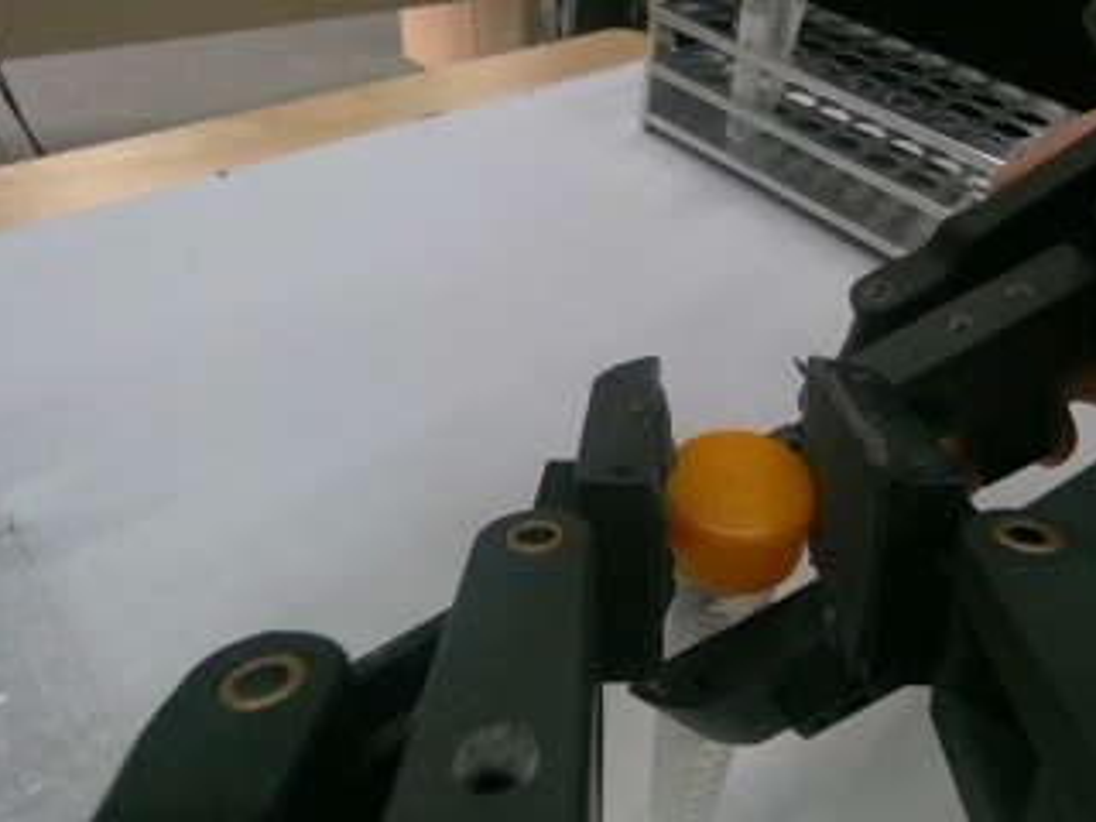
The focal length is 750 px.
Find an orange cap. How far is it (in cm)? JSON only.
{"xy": [741, 488], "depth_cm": 9.5}
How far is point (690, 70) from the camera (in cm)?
43.0
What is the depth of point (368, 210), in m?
0.365
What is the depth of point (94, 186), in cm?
38.4
